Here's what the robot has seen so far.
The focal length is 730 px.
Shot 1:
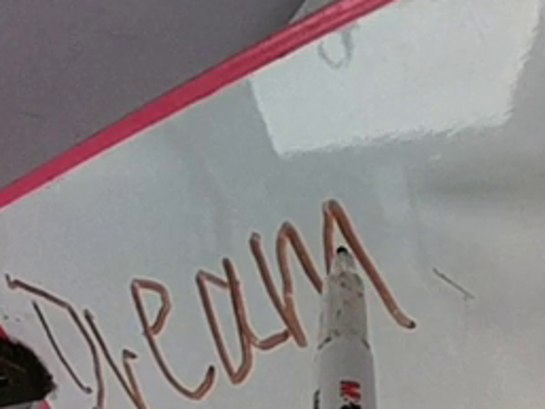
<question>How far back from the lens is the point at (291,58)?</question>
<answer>roughly 164mm</answer>
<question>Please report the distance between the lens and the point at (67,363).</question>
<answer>roughly 245mm</answer>
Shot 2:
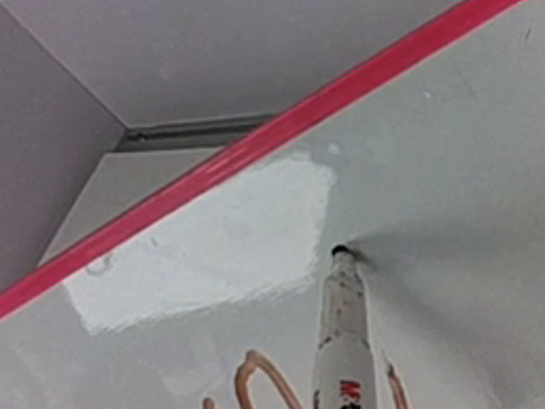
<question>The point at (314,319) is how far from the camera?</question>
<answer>roughly 150mm</answer>
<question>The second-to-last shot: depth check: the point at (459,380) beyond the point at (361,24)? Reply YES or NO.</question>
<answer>YES</answer>
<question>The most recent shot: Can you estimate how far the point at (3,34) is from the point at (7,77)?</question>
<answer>roughly 50mm</answer>
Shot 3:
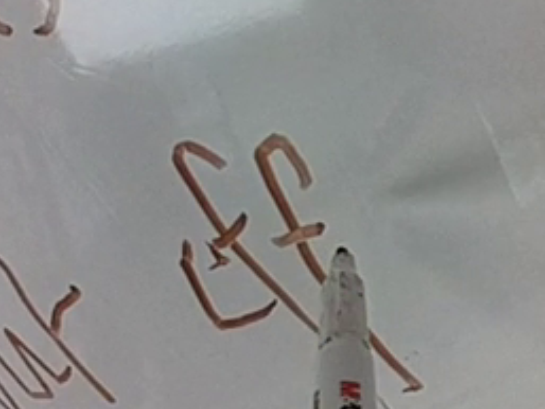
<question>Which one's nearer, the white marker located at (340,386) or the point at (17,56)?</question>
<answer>the white marker located at (340,386)</answer>
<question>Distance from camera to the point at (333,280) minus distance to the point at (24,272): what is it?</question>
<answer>roughly -71mm</answer>
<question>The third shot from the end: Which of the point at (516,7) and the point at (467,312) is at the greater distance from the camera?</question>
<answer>the point at (467,312)</answer>
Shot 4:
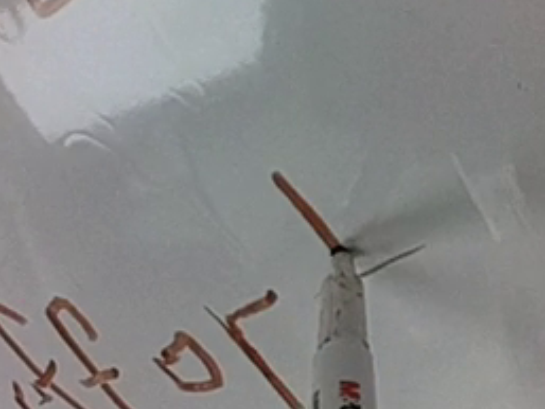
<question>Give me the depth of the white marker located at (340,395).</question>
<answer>roughly 106mm</answer>
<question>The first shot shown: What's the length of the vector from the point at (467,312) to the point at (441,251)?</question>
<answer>roughly 17mm</answer>
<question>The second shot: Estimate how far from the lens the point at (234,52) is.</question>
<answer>roughly 664mm</answer>
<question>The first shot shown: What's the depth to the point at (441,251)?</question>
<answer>roughly 166mm</answer>
